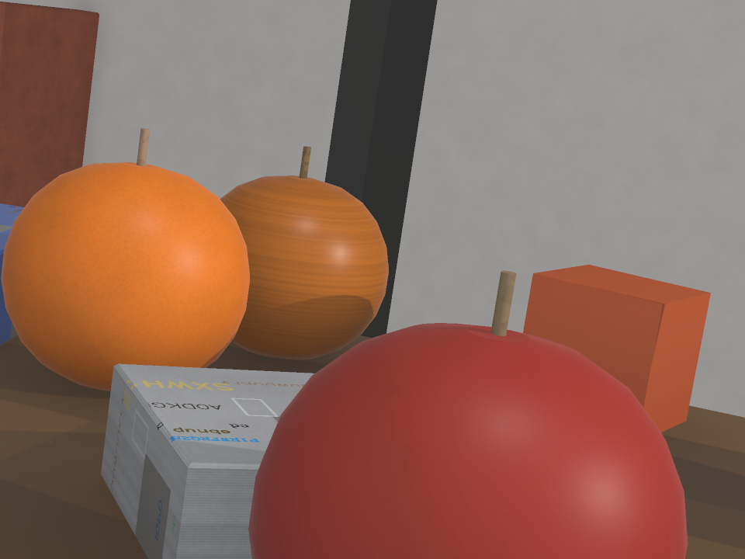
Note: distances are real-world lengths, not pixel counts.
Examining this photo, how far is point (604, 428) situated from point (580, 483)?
0.01 m

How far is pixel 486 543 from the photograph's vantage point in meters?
0.20

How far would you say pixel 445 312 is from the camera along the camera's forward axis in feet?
10.66

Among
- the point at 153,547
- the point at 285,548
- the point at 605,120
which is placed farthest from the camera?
the point at 605,120

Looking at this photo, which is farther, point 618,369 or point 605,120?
point 605,120

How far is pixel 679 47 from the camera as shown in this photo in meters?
3.10

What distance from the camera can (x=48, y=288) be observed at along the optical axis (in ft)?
1.24

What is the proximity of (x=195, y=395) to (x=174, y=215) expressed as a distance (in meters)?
0.08

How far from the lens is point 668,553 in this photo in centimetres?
22.0

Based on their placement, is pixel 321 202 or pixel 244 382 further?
pixel 321 202

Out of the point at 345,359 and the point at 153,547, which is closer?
the point at 345,359

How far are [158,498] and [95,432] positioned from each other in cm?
8.7

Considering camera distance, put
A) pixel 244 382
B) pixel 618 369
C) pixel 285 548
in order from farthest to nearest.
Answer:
pixel 618 369 > pixel 244 382 > pixel 285 548

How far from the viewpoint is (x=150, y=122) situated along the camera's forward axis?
10.668 feet

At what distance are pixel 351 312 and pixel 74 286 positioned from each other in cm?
10.6

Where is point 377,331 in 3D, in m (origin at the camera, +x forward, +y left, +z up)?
(1.522, -0.005, -0.054)

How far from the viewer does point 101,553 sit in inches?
11.42

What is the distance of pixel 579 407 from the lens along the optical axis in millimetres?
217

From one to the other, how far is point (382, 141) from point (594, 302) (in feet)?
3.22

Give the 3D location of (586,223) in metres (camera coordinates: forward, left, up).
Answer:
(3.183, -0.469, 0.122)

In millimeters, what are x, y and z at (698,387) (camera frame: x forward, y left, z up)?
(3214, -722, -238)

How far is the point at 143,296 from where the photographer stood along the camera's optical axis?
0.38m

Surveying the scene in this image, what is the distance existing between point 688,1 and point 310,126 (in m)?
0.86
